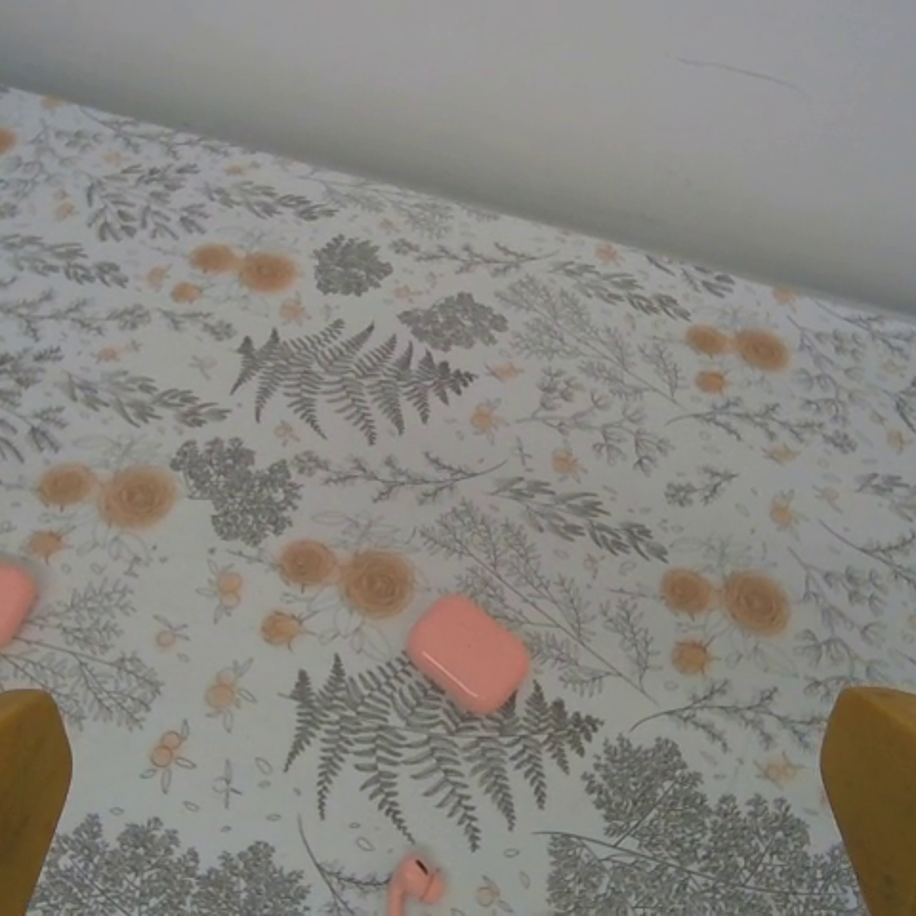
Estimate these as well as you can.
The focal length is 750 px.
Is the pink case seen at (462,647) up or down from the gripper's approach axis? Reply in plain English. For pointing at the pink case seen at (462,647), the required vertical shift in the end effector's frame is down.
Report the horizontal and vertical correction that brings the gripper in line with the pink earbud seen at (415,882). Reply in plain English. Lining up the fingers on the pink earbud seen at (415,882) means moving them 0.5 inches to the left and 9.4 inches down.
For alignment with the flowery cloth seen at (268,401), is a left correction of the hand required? Yes.
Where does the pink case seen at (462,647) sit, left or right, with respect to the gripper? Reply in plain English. Compared with the jaws, the pink case seen at (462,647) is off to the right.
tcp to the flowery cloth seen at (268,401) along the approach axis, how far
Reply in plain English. Looking down the gripper's axis, the fingertips are behind the flowery cloth seen at (268,401) by 14.6 inches.
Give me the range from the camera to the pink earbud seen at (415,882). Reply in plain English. From where the picture was taken, the pink earbud seen at (415,882) is about 12.8 inches away.
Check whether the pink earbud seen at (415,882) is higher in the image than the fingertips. No.
